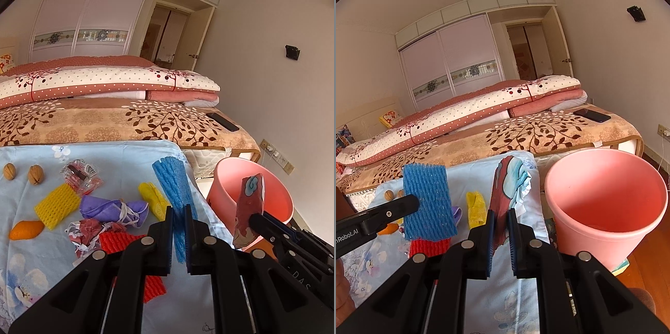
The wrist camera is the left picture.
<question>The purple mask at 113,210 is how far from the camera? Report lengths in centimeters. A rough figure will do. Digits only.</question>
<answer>19</answer>
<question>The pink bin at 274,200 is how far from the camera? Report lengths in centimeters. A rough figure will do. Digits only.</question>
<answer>36</answer>
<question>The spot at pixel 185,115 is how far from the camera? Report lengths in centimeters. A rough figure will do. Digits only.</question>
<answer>59</answer>
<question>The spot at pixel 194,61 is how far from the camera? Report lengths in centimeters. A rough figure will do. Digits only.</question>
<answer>217</answer>
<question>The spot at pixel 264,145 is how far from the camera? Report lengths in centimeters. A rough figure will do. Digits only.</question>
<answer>130</answer>
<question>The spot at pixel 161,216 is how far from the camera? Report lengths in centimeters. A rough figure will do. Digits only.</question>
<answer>23</answer>
